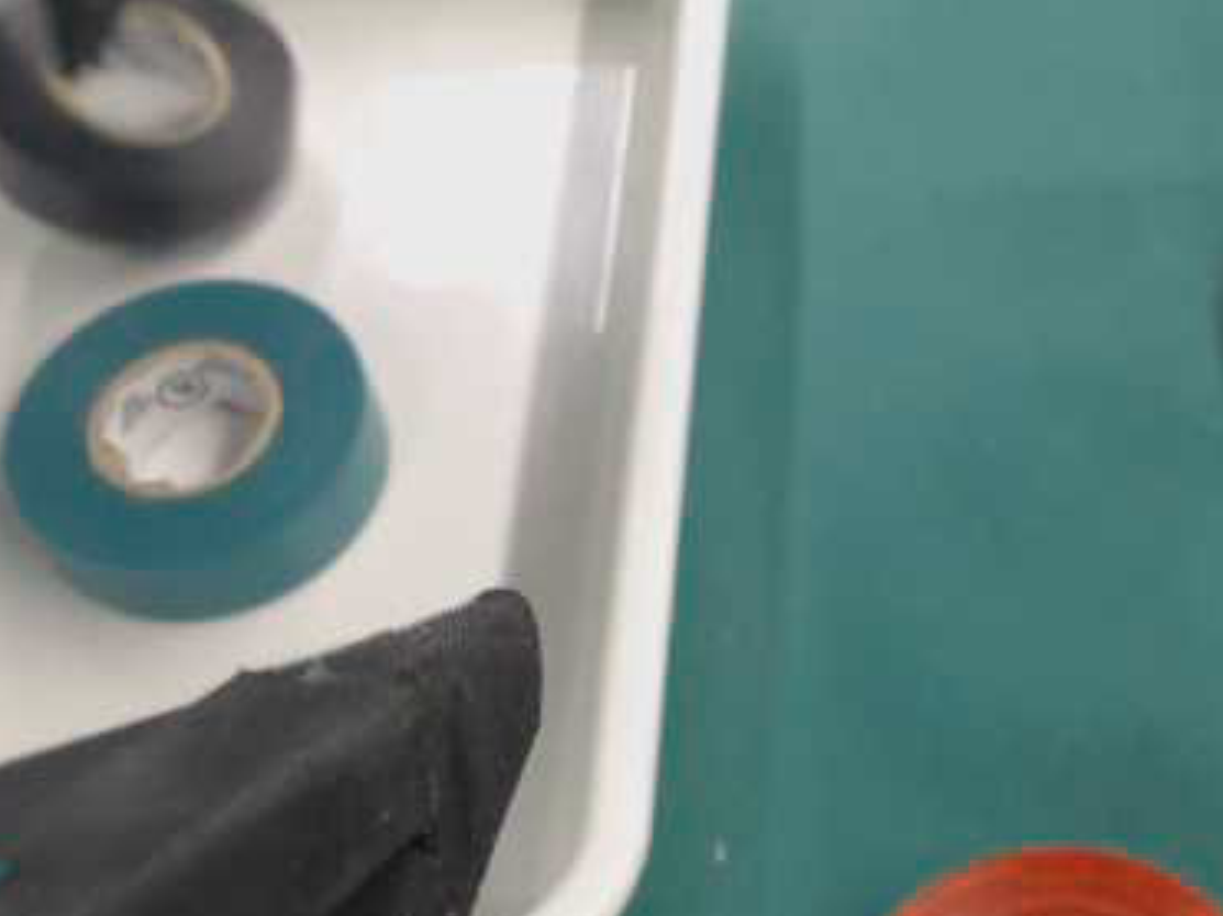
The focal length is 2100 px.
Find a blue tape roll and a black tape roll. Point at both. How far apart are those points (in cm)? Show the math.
Blue tape roll: pixel (225, 373), depth ≈ 42.5 cm
Black tape roll: pixel (186, 176), depth ≈ 45.1 cm
Gap in the image plane ≈ 4.8 cm
Depth gap = 45.1 − 42.5 = 2.6 cm
Distance = √(gap in the image plane² + depth gap²) = √(4.8² + 2.6²) = 5.5 cm
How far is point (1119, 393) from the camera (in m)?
0.432
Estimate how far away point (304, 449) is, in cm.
40.8
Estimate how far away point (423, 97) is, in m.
0.488
